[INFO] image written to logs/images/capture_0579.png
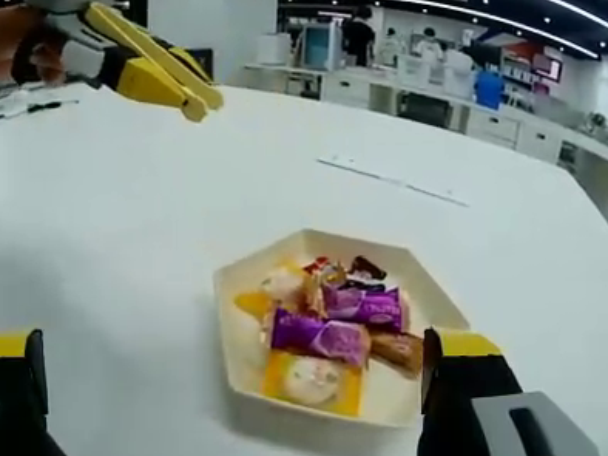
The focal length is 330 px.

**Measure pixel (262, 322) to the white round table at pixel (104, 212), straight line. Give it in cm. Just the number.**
27.3

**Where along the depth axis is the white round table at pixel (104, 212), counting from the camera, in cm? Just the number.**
37.1

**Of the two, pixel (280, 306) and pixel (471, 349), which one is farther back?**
pixel (280, 306)

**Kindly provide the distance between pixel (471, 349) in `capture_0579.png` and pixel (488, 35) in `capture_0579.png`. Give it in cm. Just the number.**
714.1

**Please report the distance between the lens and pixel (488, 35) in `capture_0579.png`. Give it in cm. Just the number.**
489.1

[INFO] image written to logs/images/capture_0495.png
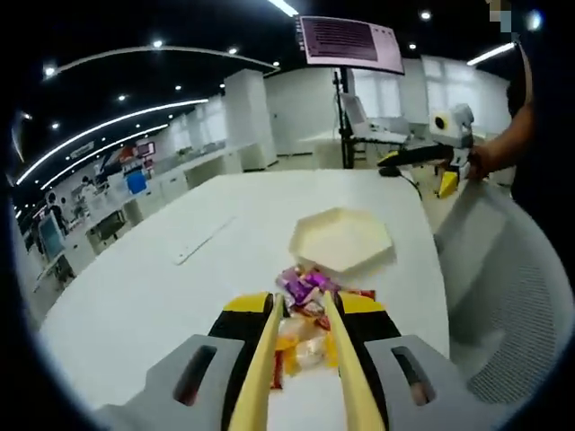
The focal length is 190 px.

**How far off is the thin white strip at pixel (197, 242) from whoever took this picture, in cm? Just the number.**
48.7

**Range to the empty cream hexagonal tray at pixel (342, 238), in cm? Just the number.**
41.3

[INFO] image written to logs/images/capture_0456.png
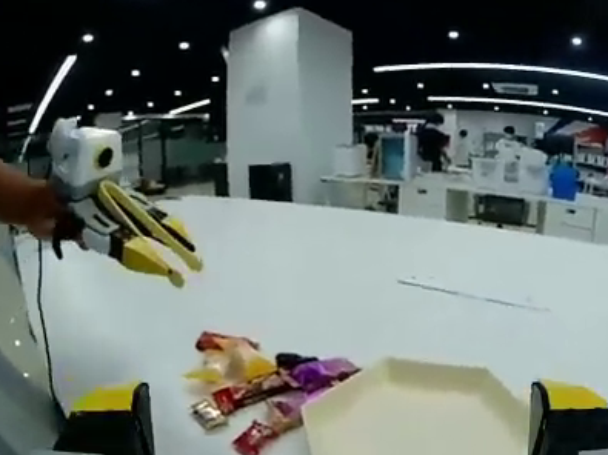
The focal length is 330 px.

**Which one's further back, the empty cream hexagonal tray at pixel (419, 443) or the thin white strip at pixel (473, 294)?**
thin white strip

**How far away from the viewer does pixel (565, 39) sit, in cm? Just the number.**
264.2

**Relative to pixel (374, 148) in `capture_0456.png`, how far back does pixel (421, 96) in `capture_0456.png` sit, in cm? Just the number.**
292.9

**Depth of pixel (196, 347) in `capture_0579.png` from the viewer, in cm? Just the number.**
23.4

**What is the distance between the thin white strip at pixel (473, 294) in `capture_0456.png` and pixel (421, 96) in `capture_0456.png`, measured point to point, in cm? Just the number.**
612.0

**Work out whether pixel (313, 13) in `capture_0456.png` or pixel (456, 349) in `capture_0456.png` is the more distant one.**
pixel (313, 13) in `capture_0456.png`

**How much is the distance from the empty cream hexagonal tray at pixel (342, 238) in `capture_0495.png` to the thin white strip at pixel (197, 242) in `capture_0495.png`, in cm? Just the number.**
40.3

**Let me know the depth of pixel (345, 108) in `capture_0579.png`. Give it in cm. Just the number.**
110.4

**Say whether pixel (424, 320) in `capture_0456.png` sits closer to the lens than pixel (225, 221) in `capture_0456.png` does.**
Yes.

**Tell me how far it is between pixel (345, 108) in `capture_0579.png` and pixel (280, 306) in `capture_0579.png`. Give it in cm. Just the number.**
98.6

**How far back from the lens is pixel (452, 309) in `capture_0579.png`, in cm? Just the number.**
26.1

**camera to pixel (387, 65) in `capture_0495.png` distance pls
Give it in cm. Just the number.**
72.9

